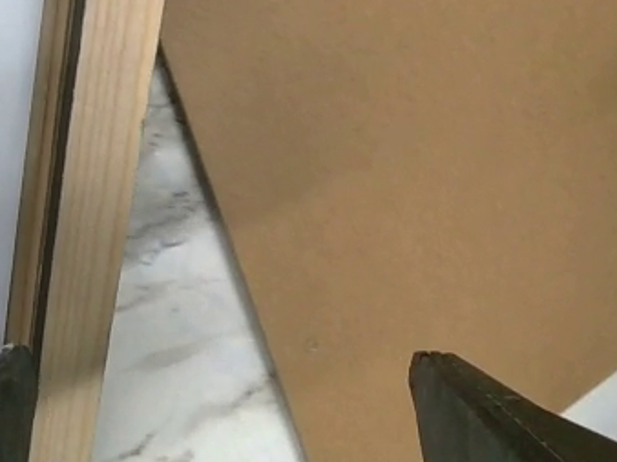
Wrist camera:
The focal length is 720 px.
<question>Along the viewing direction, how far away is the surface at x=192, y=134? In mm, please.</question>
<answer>176</answer>
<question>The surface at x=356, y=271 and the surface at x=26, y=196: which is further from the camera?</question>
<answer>surface at x=356, y=271</answer>
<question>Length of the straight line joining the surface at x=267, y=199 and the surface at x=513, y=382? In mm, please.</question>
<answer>152</answer>
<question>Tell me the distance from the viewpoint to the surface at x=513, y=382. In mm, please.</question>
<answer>291</answer>
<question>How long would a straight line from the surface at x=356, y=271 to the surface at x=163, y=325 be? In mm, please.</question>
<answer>64</answer>
